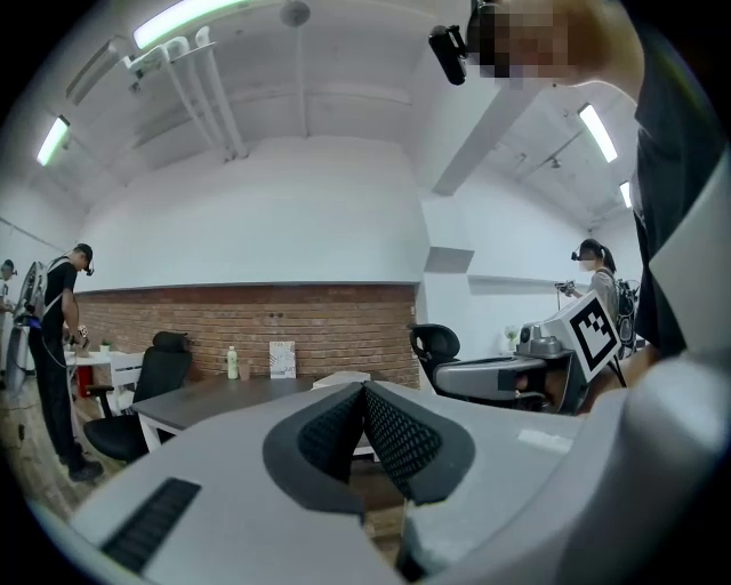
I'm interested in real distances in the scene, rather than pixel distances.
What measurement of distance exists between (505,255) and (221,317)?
272.8 centimetres

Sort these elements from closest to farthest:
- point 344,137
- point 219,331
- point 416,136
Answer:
1. point 219,331
2. point 416,136
3. point 344,137

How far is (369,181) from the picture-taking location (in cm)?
146.9

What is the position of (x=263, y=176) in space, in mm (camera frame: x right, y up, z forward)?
(-990, 1149, 1343)

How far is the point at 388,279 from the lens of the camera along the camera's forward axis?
127.7cm

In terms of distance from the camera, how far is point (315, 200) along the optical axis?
134.4cm

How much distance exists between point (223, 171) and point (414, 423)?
2412 millimetres

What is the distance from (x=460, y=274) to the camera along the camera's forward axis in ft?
4.300

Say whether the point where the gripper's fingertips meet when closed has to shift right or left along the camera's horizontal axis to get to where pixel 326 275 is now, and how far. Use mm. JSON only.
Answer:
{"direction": "left", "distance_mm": 289}

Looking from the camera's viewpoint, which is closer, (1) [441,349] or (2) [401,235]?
(1) [441,349]

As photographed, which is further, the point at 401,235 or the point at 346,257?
the point at 401,235

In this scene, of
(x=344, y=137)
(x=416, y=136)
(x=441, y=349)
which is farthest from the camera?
(x=344, y=137)

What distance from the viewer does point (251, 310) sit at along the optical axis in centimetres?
122.5

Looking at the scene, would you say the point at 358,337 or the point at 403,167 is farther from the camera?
the point at 403,167

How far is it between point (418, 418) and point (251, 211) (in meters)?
1.729

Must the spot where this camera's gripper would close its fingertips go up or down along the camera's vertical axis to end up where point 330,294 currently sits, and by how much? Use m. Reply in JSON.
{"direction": "up", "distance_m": 0.055}

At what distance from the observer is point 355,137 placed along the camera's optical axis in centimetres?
162.1

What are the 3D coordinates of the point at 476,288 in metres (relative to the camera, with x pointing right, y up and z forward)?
(1.070, 0.057, 1.487)

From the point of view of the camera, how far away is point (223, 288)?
1.218 m

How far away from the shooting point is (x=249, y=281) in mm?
1134

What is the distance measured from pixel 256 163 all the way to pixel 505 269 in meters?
2.774

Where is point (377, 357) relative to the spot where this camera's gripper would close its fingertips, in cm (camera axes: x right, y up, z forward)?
(8.7, -43.2, 117.7)

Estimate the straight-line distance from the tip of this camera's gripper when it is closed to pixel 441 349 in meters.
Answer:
0.679

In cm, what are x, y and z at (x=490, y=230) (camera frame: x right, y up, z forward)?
(132.1, 67.9, 152.6)

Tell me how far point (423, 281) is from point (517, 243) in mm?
1433

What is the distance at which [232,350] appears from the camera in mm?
994

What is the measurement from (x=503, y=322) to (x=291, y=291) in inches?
78.73
